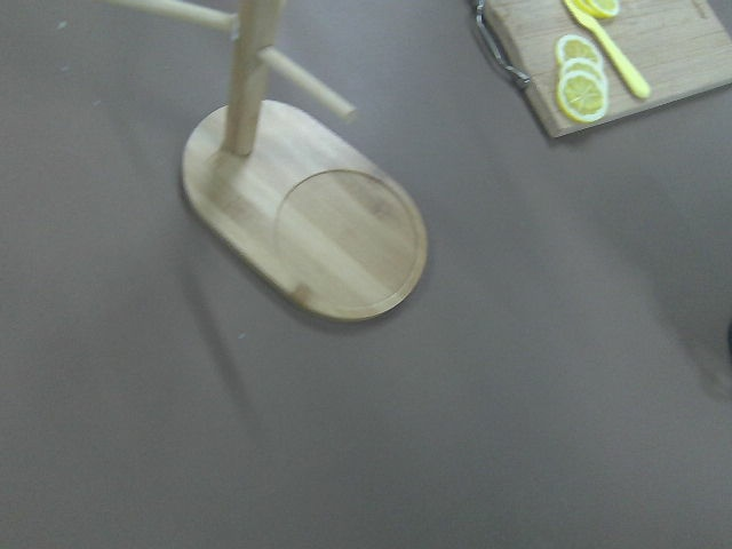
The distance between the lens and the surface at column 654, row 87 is 59.0 centimetres.
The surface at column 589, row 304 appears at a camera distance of 48.8 centimetres.
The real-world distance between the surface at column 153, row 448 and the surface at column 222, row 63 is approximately 32.0 centimetres.
